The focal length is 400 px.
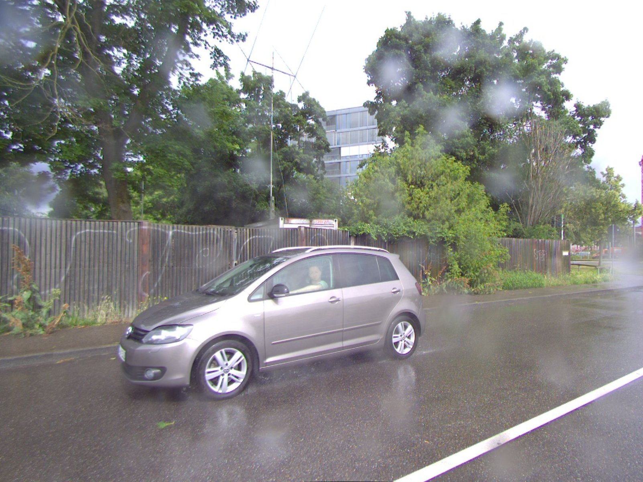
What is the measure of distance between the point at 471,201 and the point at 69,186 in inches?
695

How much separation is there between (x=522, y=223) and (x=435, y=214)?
248 inches

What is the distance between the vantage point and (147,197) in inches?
1665

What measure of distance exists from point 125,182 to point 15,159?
5.00 meters

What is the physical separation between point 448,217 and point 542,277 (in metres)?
5.00

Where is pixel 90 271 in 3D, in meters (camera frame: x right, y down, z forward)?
(-4.73, 0.60, 8.51)

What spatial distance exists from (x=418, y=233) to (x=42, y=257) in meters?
10.2

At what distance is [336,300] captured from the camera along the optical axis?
5.03m

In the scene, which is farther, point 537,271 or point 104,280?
point 537,271

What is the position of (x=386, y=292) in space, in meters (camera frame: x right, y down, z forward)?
(0.92, 0.69, 5.48)

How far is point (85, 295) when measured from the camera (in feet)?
27.9

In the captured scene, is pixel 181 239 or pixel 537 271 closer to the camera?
pixel 181 239

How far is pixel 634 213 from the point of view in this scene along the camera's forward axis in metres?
32.4

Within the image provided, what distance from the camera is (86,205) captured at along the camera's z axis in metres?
20.7

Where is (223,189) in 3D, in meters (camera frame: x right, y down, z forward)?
(-6.39, -3.27, 26.76)

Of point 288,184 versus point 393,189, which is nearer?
point 393,189

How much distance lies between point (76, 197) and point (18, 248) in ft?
48.0

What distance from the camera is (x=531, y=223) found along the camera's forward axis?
758 inches

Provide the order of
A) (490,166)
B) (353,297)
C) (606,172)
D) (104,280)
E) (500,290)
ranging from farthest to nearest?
(606,172) > (490,166) > (500,290) > (104,280) > (353,297)

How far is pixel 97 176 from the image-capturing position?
19.7m

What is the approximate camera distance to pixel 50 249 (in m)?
8.19

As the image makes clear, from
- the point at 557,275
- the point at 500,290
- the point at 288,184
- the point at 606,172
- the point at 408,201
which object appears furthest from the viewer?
the point at 606,172

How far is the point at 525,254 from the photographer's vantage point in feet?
56.3
